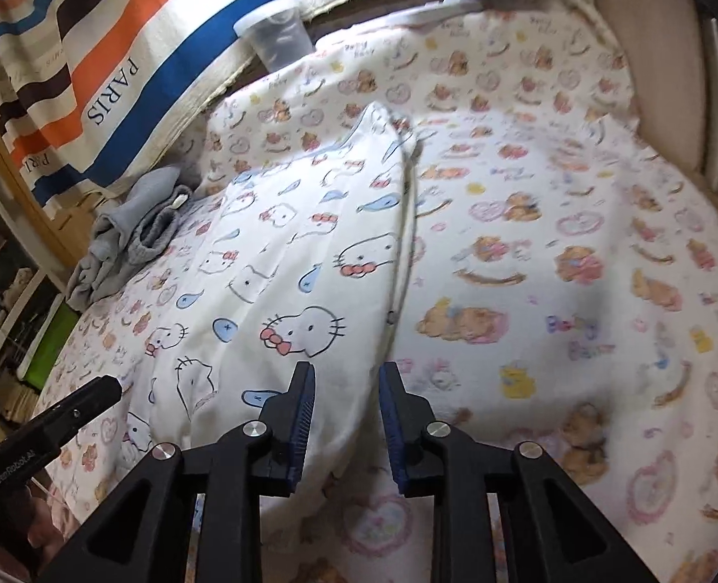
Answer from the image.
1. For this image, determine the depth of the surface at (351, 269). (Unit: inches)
Its depth is about 7.4 inches.
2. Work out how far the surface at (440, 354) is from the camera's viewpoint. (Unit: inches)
Approximately 5.9 inches.
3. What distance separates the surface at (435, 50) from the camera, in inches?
Roughly 12.0 inches.
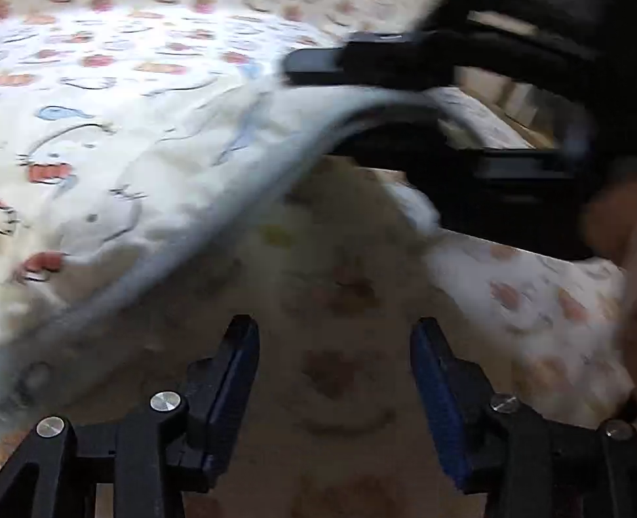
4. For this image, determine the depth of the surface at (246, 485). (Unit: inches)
Its depth is about 5.0 inches.
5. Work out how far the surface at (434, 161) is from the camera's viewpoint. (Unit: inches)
Approximately 5.8 inches.
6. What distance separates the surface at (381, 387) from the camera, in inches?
Roughly 6.7 inches.
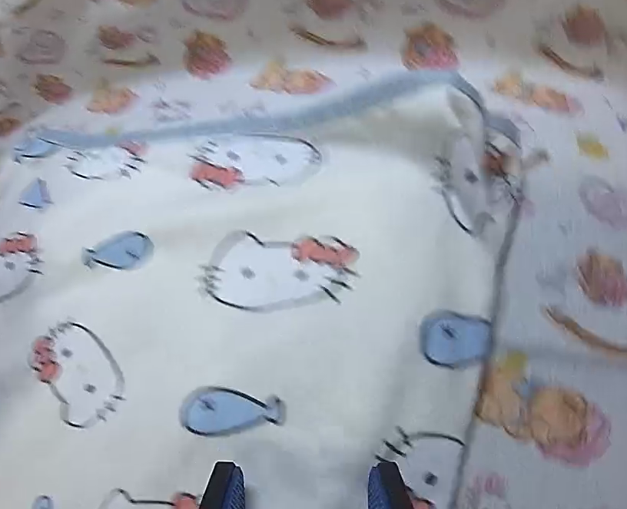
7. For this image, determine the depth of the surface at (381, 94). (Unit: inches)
Its depth is about 6.6 inches.
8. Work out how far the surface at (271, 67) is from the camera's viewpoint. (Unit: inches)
Approximately 10.5 inches.
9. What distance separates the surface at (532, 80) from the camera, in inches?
Roughly 8.8 inches.
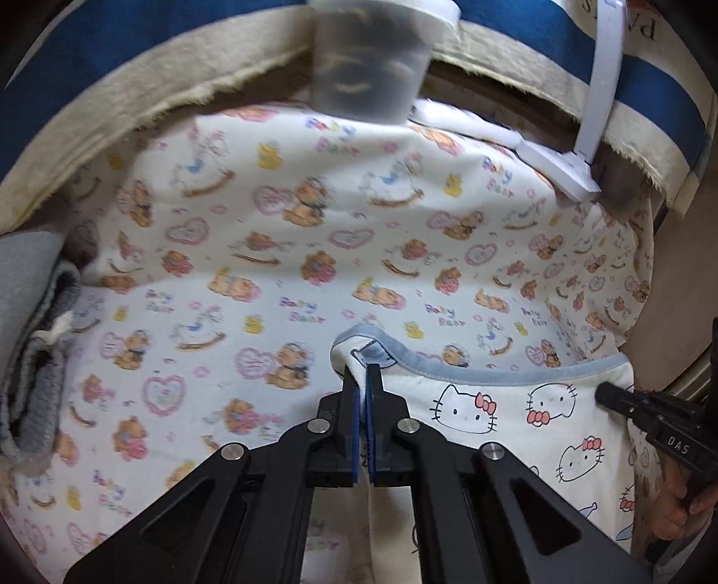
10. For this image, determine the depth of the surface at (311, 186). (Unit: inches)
Its depth is about 6.8 inches.
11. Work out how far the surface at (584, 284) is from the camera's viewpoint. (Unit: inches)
Approximately 12.4 inches.
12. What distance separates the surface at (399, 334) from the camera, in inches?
Roughly 9.0 inches.
